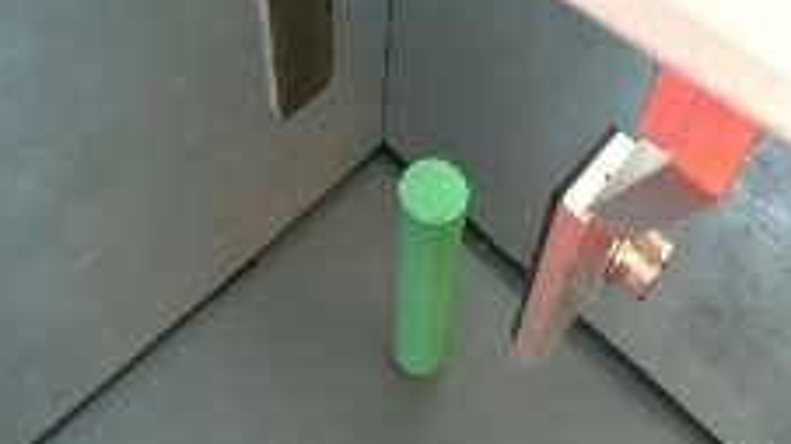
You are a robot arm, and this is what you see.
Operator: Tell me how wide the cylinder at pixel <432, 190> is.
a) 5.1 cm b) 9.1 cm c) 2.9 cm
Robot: c
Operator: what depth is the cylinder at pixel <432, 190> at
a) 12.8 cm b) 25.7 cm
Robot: b
